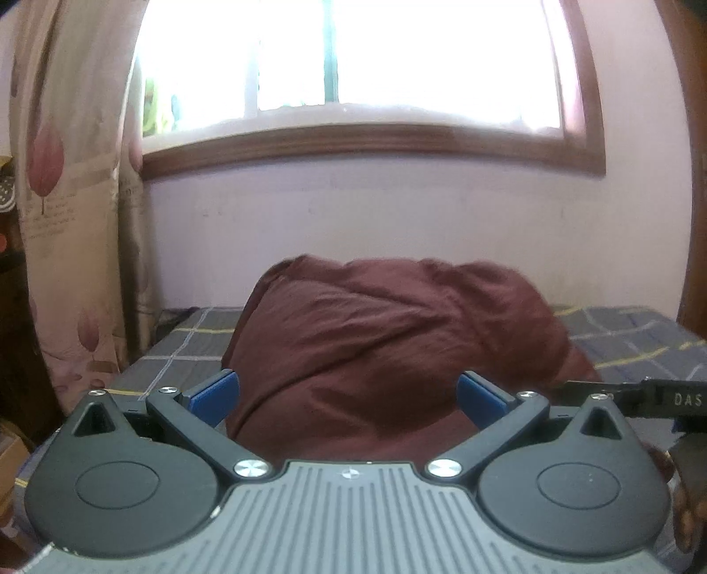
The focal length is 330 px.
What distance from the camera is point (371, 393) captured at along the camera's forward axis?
230mm

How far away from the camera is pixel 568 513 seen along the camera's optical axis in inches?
1.51

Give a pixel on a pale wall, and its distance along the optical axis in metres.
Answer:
(397, 212), 0.678 metres

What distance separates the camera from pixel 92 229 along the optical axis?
54.3 centimetres

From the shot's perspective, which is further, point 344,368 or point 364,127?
point 364,127

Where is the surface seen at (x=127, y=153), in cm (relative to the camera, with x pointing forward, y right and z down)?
(58.4, -50.1, -31.4)

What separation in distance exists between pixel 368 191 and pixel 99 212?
1.959ft

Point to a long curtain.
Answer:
[66,176]

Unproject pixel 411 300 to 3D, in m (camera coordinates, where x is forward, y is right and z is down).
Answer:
(0.275, 0.053, 0.008)

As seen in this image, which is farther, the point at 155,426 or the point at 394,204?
the point at 394,204

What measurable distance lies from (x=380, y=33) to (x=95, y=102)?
0.68 metres

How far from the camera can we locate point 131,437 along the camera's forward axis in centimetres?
6.1

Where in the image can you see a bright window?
(353,58)

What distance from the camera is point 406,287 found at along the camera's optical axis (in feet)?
0.95

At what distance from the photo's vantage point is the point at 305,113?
26.04 inches

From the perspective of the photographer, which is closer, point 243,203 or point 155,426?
point 155,426

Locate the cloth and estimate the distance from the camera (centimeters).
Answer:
[376, 335], 24.8 centimeters

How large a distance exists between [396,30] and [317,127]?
34.6 centimetres

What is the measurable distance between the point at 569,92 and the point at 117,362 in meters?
1.30

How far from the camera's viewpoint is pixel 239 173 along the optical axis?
0.67m

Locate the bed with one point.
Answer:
[640,335]

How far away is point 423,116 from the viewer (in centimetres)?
64.5
